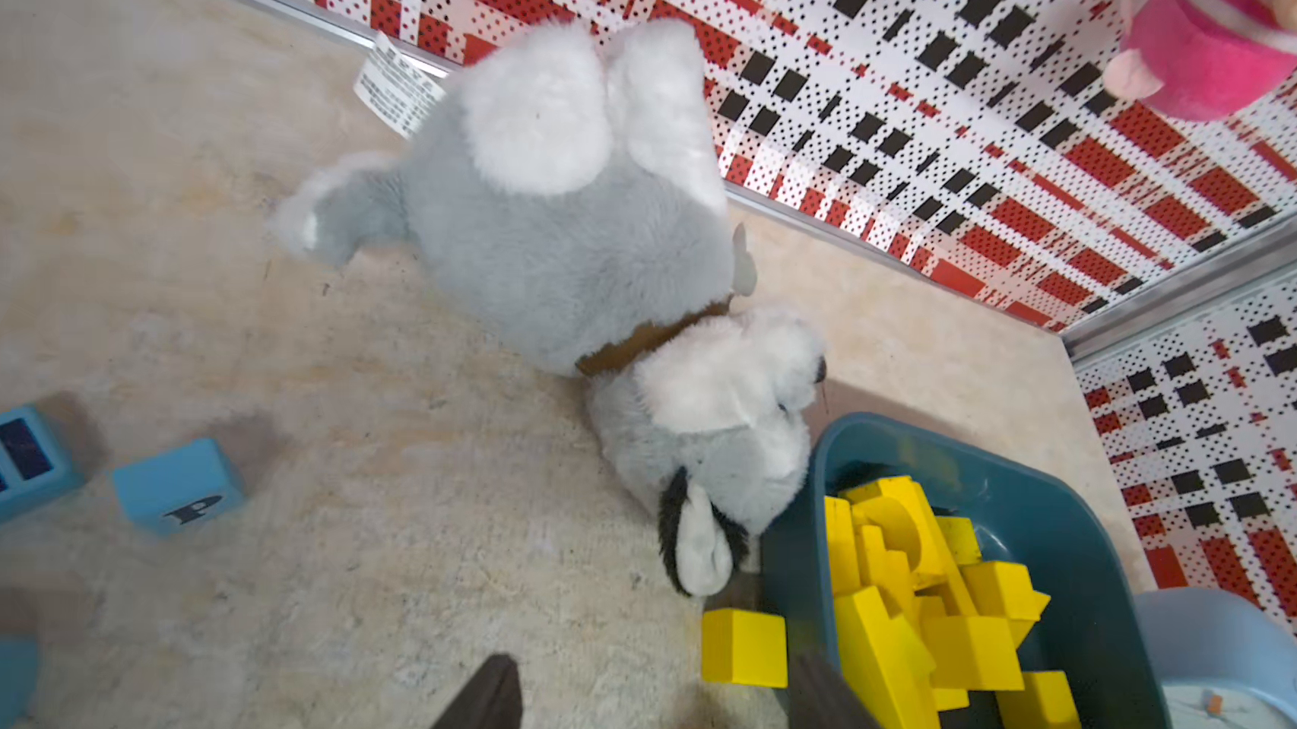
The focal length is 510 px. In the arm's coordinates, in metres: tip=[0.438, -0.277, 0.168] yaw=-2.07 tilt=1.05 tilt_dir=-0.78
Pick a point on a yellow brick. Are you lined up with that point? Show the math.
Yellow brick: at (743, 651)
Going straight down, the gripper lands at: (494, 691)
Gap right in the image: about 0.105 m
Gap up in the image: about 0.015 m
Image right, in the arm's axes = (cos(yaw), sin(yaw)) = (cos(-2.07), sin(-2.07)) = (-0.479, -0.878)
Image up, in the arm's axes = (-sin(yaw), cos(yaw)) = (0.878, -0.479)
Move = gap right * image right + gap up * image up = 0.105 * (-0.479, -0.878) + 0.015 * (0.878, -0.479) = (-0.037, -0.099) m
Target = tip + move = (0.438, -0.277) + (-0.037, -0.099) = (0.401, -0.376) m
Distance to move = sqrt((-0.037)^2 + (-0.099)^2) = 0.106 m
Lined up (within 0.02 m)? 0.106 >= 0.02, so no
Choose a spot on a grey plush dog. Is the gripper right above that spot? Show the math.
Grey plush dog: at (555, 192)
Going straight down, the gripper lands at: (494, 691)
Gap right in the image: about -0.020 m (as if seen from straight overhead; perspective puts the point's pixel right of the landing spot)
Gap up in the image: about 0.164 m
Image right, in the arm's axes = (cos(yaw), sin(yaw)) = (cos(-2.07), sin(-2.07)) = (-0.479, -0.878)
Image up, in the arm's axes = (-sin(yaw), cos(yaw)) = (0.878, -0.479)
Move = gap right * image right + gap up * image up = -0.020 * (-0.479, -0.878) + 0.164 * (0.878, -0.479) = (0.154, -0.061) m
Target = tip + move = (0.438, -0.277) + (0.154, -0.061) = (0.592, -0.338) m
Distance to move = sqrt(0.154^2 + (-0.061)^2) = 0.166 m
Lined up (within 0.02 m)? 0.166 >= 0.02, so no
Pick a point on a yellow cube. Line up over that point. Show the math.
Yellow cube: at (971, 642)
Going straight down, the gripper lands at: (494, 691)
Gap right in the image: about 0.205 m
Gap up in the image: about 0.018 m
Image right, in the arm's axes = (cos(yaw), sin(yaw)) = (cos(-2.07), sin(-2.07)) = (-0.479, -0.878)
Image up, in the arm's axes = (-sin(yaw), cos(yaw)) = (0.878, -0.479)
Move = gap right * image right + gap up * image up = 0.205 * (-0.479, -0.878) + 0.018 * (0.878, -0.479) = (-0.082, -0.189) m
Target = tip + move = (0.438, -0.277) + (-0.082, -0.189) = (0.356, -0.466) m
Distance to move = sqrt((-0.082)^2 + (-0.189)^2) = 0.206 m
Already lined up (within 0.02 m)? 0.206 >= 0.02, so no
